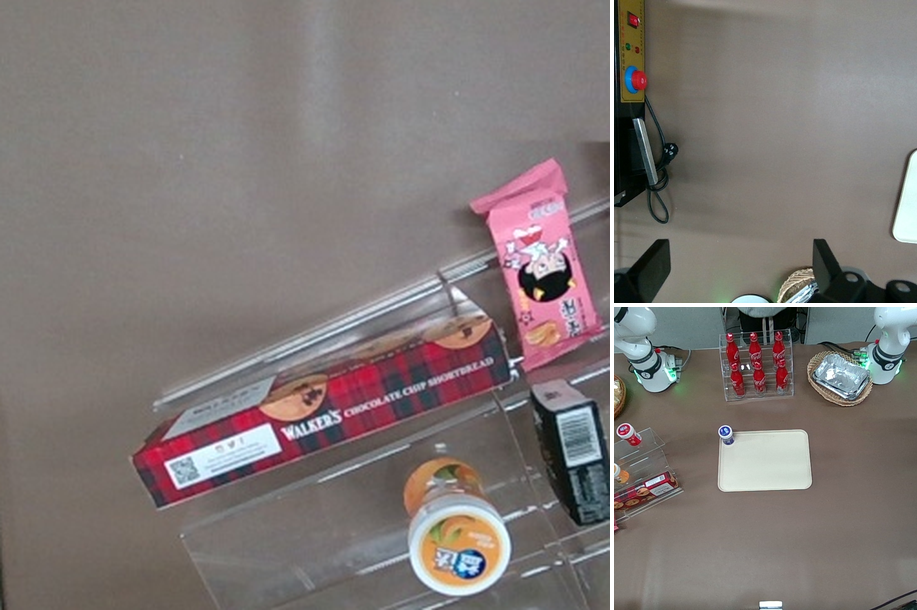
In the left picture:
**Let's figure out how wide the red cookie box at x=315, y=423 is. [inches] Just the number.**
1.8

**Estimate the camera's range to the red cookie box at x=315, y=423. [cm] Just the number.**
43.1

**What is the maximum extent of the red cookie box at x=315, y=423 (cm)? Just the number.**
23.6

